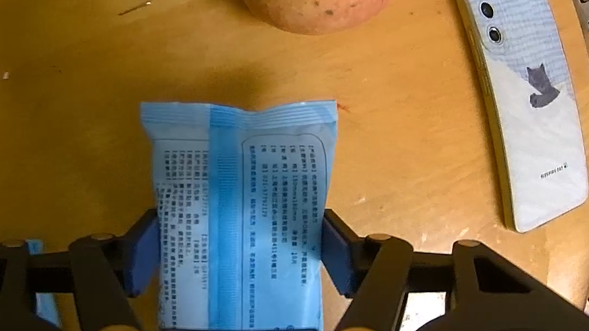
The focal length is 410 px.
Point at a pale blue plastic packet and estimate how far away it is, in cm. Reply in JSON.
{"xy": [241, 182], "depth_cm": 13.5}
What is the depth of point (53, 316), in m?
0.177
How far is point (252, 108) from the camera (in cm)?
20.0
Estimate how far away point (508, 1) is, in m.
0.199
